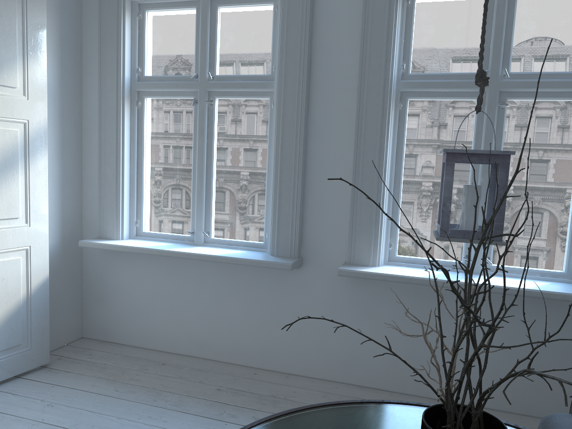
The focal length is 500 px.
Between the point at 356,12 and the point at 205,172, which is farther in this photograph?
the point at 205,172

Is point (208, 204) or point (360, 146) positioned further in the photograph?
point (208, 204)

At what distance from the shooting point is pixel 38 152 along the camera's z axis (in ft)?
9.41

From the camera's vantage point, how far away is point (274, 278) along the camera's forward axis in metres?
3.10

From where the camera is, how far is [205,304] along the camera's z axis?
326 centimetres

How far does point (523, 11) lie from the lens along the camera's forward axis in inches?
103

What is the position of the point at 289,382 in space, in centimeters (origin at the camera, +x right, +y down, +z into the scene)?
(2, 96, 300)

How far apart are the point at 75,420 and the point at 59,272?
3.88 ft

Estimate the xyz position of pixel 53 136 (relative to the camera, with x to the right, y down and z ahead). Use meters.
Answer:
(-1.49, -0.56, 3.17)

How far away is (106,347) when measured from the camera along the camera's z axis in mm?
3412

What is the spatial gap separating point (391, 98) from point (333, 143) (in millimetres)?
414

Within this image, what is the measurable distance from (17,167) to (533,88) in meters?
2.82

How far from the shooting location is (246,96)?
3093 mm

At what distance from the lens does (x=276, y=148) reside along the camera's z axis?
2946 mm

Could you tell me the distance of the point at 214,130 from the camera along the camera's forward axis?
3.19 metres

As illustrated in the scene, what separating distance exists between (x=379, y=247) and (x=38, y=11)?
234 cm

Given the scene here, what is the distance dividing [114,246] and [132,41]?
1349mm

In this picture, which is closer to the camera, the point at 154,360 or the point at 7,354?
the point at 7,354

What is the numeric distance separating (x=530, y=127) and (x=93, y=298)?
9.86 feet

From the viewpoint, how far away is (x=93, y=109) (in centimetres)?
337

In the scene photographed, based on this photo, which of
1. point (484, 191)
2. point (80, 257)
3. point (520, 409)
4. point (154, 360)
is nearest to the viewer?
point (484, 191)

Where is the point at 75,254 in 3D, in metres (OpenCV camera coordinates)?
(-1.47, 0.22, 3.46)

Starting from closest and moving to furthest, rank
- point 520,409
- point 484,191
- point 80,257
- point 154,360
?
point 484,191 → point 520,409 → point 154,360 → point 80,257
